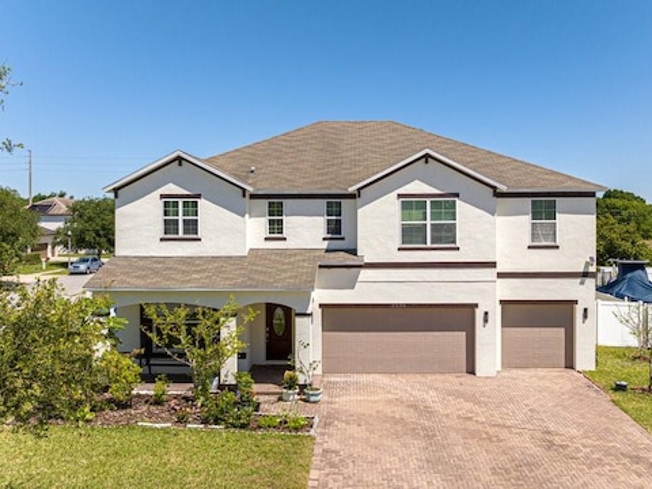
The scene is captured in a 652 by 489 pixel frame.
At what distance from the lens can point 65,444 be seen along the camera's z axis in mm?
12245

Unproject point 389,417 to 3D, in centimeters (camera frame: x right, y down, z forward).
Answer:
(171, 466, 1409)

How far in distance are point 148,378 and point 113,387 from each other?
3401 millimetres

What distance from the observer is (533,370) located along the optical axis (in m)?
18.4

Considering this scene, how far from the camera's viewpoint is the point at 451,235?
58.9ft

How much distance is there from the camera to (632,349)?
66.9ft

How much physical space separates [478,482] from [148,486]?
6.49 metres

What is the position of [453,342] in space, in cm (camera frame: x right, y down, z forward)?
(444, 344, 1817)

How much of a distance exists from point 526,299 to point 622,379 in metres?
3.92

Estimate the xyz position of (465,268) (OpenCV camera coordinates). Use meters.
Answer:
(4.79, 0.81, 17.85)

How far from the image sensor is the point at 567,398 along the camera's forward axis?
15.4 meters

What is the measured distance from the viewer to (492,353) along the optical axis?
701 inches

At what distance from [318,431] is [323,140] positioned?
528 inches

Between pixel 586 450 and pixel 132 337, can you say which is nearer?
pixel 586 450

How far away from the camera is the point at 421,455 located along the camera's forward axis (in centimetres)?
1177

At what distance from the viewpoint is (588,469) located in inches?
432

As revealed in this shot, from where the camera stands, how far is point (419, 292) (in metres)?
18.0

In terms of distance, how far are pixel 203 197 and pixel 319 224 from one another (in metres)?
4.25

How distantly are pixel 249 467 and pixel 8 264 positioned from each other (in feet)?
20.7
